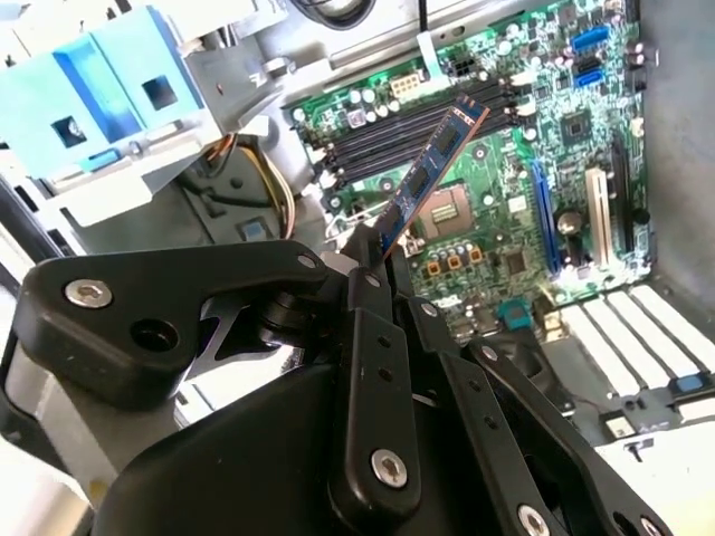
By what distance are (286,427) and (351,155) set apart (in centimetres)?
28.4

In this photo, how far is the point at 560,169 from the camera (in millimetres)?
343

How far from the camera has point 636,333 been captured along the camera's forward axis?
0.350 meters

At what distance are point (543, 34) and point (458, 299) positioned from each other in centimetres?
21.8

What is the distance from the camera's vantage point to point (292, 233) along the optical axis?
1.190 ft

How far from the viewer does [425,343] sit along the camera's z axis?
0.349 feet

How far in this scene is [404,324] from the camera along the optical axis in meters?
0.117

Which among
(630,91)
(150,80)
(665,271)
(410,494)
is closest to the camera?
(410,494)

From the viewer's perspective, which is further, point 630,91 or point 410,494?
point 630,91

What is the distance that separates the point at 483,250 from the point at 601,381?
133 mm

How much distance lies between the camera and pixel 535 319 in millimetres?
393

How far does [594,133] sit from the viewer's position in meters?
0.329

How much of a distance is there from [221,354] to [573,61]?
0.318m

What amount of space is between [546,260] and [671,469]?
0.174 metres

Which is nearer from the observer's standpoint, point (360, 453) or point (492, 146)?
point (360, 453)

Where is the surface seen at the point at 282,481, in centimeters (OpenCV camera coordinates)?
(-1.0, 3.0, 6.1)

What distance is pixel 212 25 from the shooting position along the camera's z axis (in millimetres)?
168

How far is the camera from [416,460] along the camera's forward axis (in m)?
0.067

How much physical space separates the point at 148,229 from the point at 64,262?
0.752ft

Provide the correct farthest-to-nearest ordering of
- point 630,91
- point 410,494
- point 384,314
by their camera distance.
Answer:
point 630,91 → point 384,314 → point 410,494

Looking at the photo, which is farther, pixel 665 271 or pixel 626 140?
pixel 665 271

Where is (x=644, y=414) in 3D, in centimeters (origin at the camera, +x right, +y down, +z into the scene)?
(18.7, 9.6, 28.5)

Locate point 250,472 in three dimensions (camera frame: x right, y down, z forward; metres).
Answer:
(-0.014, 0.028, 0.060)
